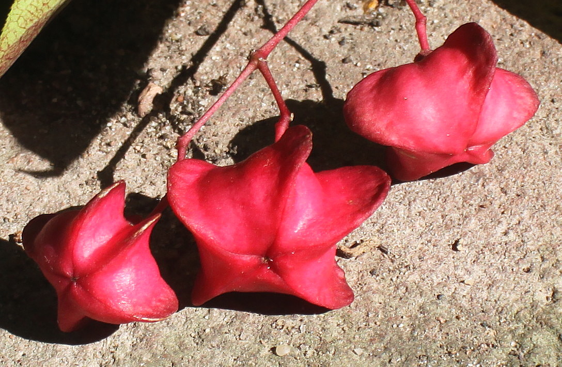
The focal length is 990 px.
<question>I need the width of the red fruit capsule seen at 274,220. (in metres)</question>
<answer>approx. 0.015 m</answer>
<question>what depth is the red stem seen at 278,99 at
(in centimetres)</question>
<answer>approx. 8.6 cm</answer>
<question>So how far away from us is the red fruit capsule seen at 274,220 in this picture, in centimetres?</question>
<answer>approx. 7.6 cm</answer>
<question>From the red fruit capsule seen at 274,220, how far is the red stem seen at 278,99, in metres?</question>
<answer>approx. 0.014 m</answer>
